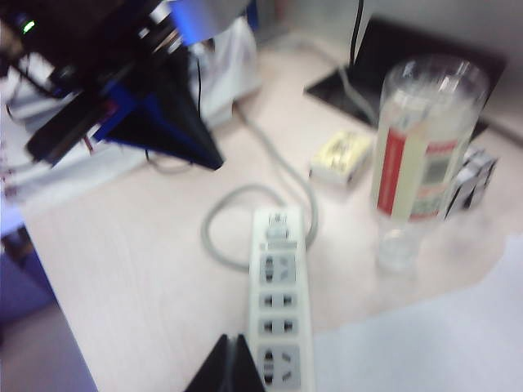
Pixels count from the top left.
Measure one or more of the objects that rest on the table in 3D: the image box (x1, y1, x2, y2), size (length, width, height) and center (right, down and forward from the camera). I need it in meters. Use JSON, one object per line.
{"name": "yellow small box", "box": [310, 131, 373, 184], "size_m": [0.079, 0.055, 0.031], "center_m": [0.106, -0.045, 0.479]}

